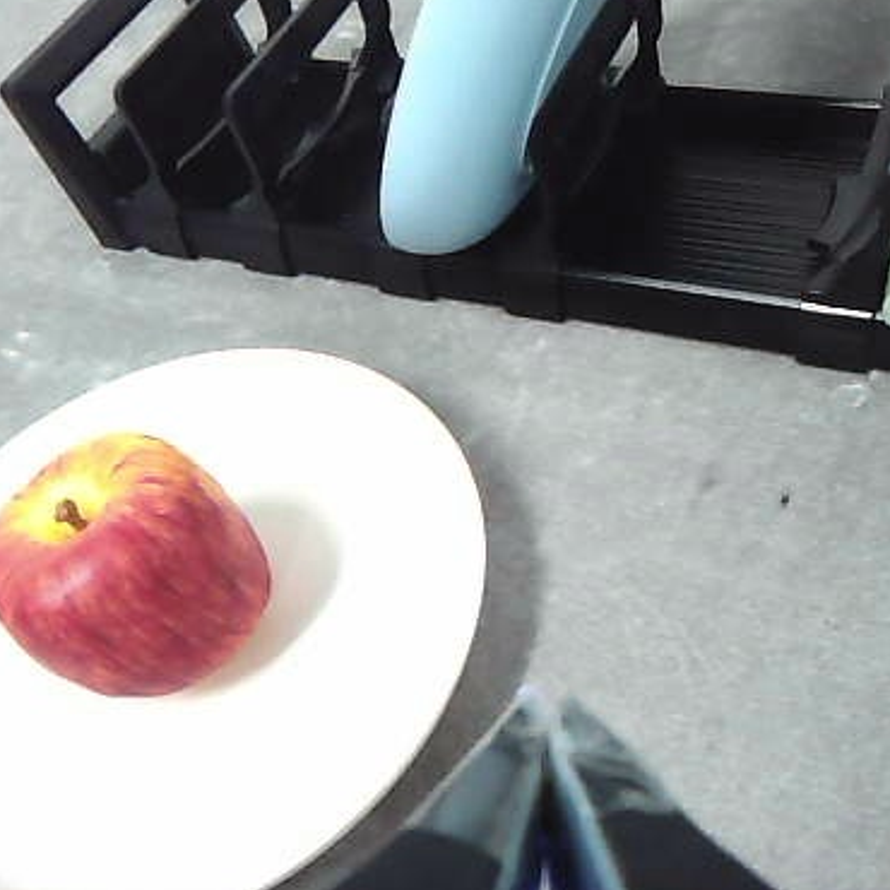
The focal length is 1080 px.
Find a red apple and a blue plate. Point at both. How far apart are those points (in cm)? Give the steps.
Red apple: pixel (123, 561), depth ≈ 28.1 cm
Blue plate: pixel (484, 90), depth ≈ 28.3 cm
Offset in the image plane ≈ 15.4 cm
Depth offset = 28.3 − 28.1 = 0.2 cm
Straight-line distance = √(offset in the image plane² + depth offset²) = √(15.4² + 0.2²) = 15.4 cm
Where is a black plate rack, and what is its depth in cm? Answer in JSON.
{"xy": [722, 210], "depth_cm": 40.2}
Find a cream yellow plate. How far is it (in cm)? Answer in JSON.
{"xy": [362, 496], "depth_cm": 35.2}
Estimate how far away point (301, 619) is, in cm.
33.7
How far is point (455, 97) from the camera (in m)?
0.279
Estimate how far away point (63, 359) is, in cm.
43.5
